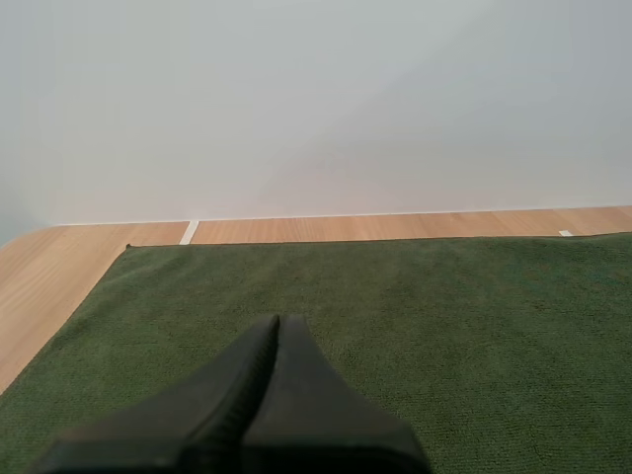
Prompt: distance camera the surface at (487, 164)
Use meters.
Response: 0.469m.

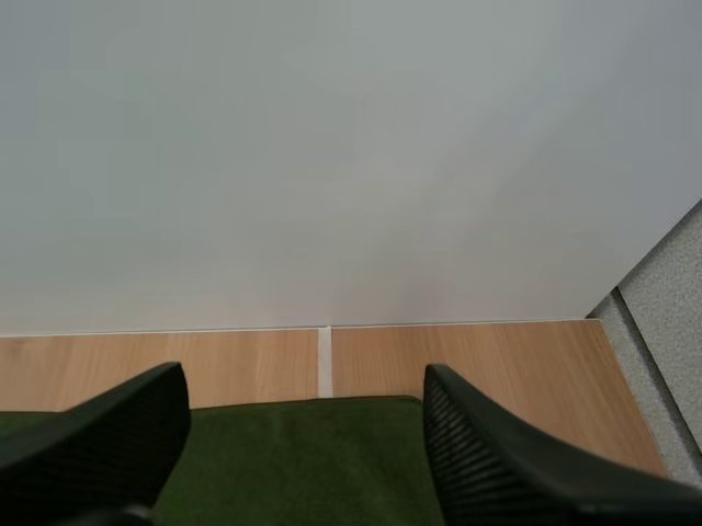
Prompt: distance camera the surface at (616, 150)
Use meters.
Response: 0.237m.

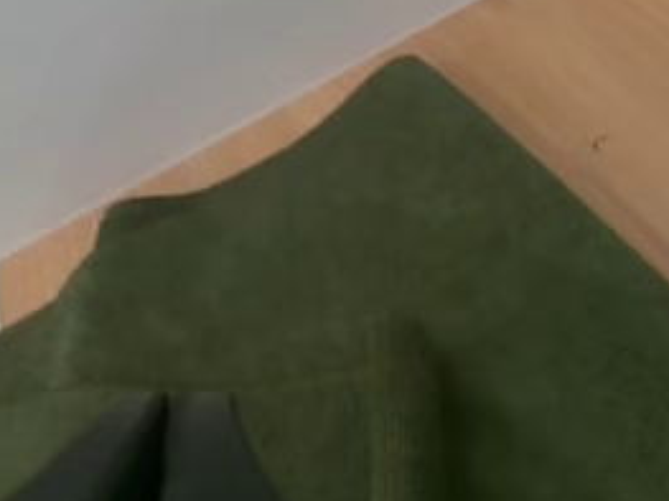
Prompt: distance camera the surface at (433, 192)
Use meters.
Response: 0.469m.

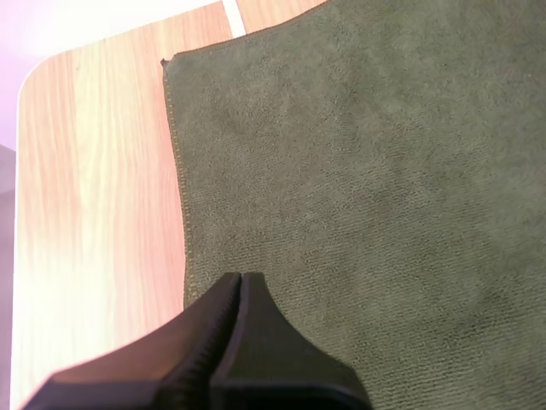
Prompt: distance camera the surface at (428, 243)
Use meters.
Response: 0.217m.

